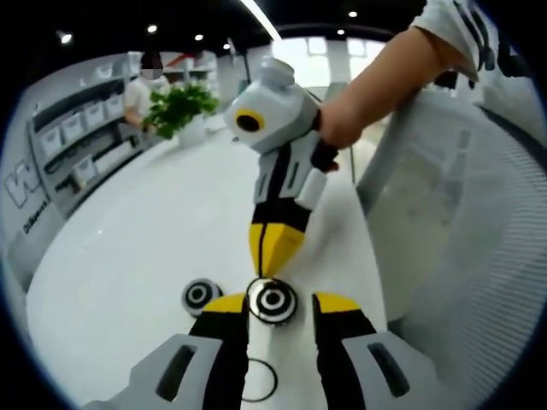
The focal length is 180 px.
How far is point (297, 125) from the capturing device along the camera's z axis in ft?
0.47

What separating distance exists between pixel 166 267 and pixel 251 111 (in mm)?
214

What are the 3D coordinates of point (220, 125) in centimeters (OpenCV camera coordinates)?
(-35.4, -51.4, 99.0)

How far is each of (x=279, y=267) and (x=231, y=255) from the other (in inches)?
3.40

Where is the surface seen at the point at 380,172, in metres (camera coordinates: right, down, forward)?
(0.161, -0.058, 0.248)

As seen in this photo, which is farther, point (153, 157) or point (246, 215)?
point (153, 157)

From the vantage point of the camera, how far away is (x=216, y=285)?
16.0cm

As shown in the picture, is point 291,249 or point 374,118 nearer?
point 291,249

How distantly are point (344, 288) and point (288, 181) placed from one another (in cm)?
11.4

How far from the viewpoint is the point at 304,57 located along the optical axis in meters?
3.50

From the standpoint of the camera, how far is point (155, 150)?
89.4 centimetres

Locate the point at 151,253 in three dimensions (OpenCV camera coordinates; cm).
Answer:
(-19.3, 6.7, 22.4)

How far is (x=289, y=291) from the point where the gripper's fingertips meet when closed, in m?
0.03

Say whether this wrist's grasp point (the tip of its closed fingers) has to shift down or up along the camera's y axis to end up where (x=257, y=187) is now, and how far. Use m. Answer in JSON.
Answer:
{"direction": "up", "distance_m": 0.082}

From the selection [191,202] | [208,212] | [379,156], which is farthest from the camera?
[191,202]

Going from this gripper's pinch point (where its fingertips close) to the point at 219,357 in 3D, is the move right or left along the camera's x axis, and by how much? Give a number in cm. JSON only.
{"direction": "left", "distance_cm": 2.5}

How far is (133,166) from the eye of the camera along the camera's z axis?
734mm

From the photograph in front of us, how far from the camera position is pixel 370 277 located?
160 millimetres

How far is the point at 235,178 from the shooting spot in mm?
367

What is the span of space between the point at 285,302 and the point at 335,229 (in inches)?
4.66

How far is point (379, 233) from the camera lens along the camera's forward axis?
0.24 meters

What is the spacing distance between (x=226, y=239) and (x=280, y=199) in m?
0.12

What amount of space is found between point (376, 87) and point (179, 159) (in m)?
0.65

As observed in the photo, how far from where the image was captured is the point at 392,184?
0.23 meters

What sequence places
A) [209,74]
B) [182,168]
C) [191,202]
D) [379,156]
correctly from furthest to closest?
[209,74]
[182,168]
[191,202]
[379,156]

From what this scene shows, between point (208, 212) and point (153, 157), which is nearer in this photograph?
point (208, 212)

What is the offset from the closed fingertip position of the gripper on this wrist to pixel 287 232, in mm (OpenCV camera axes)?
(4, -41, 22)
